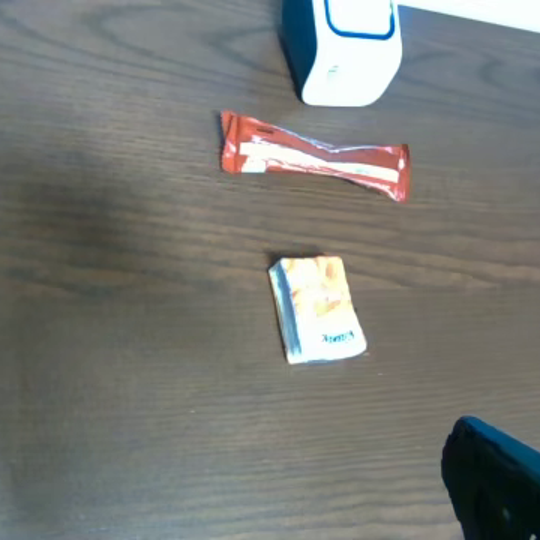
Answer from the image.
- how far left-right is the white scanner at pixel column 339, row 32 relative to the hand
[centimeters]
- From here, 10.5 cm to the right.
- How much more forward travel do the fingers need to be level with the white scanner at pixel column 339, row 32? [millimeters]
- Around 379 mm forward.
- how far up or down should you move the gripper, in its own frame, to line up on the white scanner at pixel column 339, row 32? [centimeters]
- You'd move 7.3 cm up.
